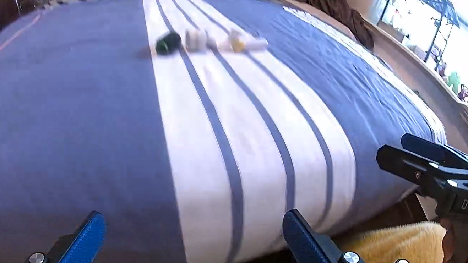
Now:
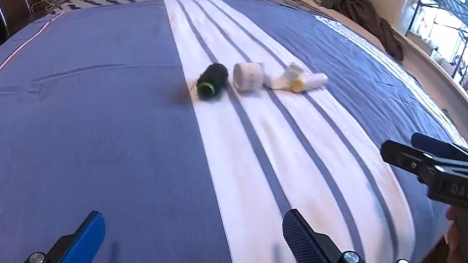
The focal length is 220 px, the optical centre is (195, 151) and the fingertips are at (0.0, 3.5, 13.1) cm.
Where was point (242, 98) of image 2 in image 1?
[190, 54]
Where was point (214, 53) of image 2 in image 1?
[174, 28]
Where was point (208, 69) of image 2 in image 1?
[164, 35]
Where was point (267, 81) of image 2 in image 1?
[210, 42]
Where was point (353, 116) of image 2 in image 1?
[289, 68]
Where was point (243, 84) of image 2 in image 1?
[190, 44]
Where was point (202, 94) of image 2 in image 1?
[159, 52]
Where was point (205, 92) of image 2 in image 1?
[162, 51]
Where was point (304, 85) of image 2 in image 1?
[244, 46]
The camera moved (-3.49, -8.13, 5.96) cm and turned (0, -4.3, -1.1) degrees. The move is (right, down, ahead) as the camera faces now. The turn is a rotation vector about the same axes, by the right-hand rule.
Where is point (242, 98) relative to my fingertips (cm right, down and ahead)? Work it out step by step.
Match in image 1: (190, 54)
Lens distortion: too large to triangulate
Estimated depth ≈ 23.6 cm
Right of the camera ≈ 5.2 cm
Down from the camera ≈ -5.9 cm
Offset = (right, down, depth) - fingertips = (5.2, -5.9, 23.6) - (0.0, 3.5, 13.1) = (5.2, -9.4, 10.5) cm
If I closed now, would that point be between the fingertips? no
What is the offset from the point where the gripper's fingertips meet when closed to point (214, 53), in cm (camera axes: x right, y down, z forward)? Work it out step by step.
Match in image 1: (174, 28)
Lens distortion: too large to triangulate
Estimated depth ≈ 31.5 cm
Right of the camera ≈ 2.8 cm
Down from the camera ≈ -15.2 cm
Offset = (right, down, depth) - fingertips = (2.8, -15.2, 31.5) - (0.0, 3.5, 13.1) = (2.8, -18.7, 18.4) cm
If I closed now, would that point be between the fingertips? no
